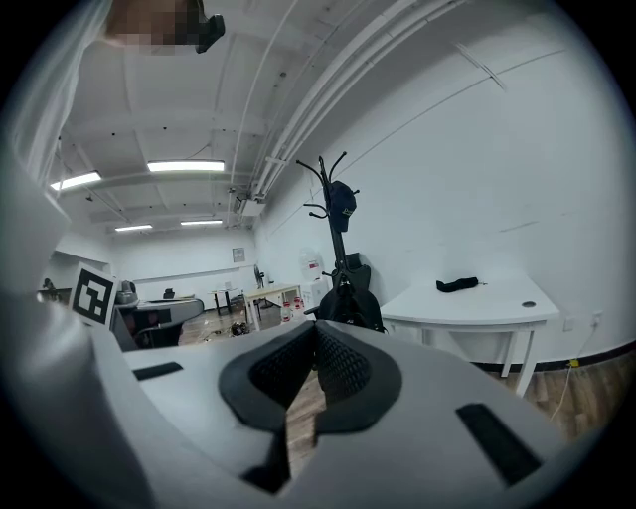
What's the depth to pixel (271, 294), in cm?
Somewhere near 246.0 cm.

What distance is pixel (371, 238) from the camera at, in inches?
The depth is 57.0 in.

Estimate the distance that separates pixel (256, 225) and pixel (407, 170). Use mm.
roughly 4917 mm

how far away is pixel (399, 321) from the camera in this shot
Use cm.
It's roughly 69.6 cm from the lens.

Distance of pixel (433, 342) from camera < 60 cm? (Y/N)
N

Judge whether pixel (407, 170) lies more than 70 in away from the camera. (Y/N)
N

